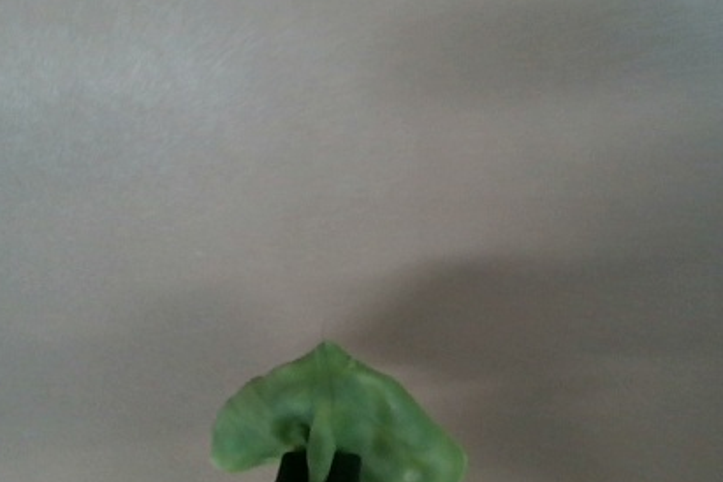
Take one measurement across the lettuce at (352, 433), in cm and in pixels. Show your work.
Real size ≈ 5.6 cm
Opposite edges: (239, 391), (463, 475)
Size in pixels = √((463 - 239)² + (475 - 391)²) = 239 px
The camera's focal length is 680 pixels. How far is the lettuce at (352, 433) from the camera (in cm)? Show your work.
Depth = focal length · real size / size in pixels = 680 · 5.6 / 239 = 15.9 cm
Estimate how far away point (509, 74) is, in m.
0.240
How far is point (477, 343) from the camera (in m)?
0.264
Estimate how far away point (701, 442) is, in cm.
26.9
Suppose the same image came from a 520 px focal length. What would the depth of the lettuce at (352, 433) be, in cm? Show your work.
Depth = focal length · real size / size in pixels = 520 · 5.6 / 239 = 12.2 cm
